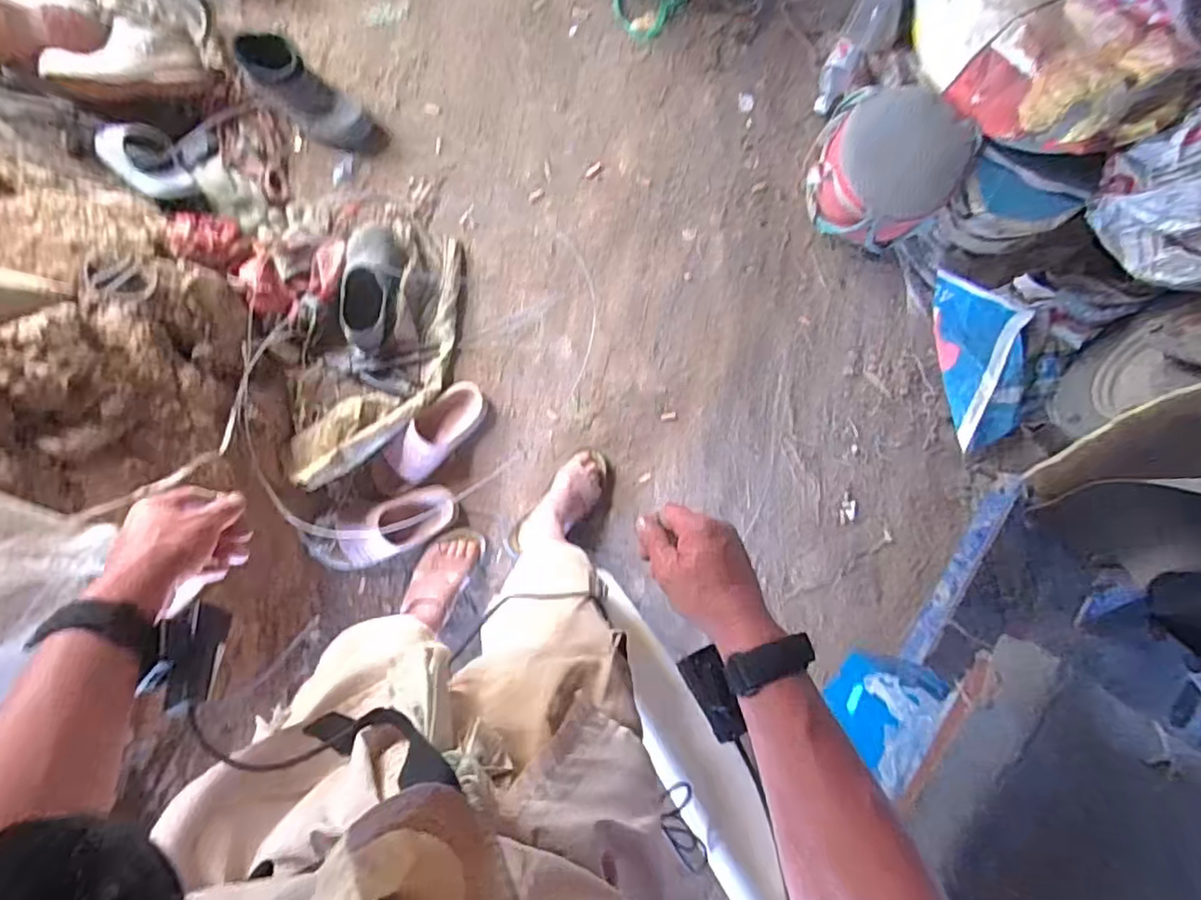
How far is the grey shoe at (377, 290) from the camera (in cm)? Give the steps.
Edge pixels: (382, 224), (357, 350)
Physical size across the line of sight: about 25.8 cm
Size in pixels = sqrt((382 - 357)^2 + (350 - 224)^2) = 128 px
Focal length: about 620 px
Distance from the camera = focal length * physical size / size in pixels = 620 * 25.8 / 128 = 125.0 cm
